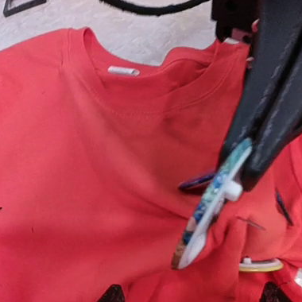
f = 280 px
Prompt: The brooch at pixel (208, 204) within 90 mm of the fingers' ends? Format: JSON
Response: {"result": true}

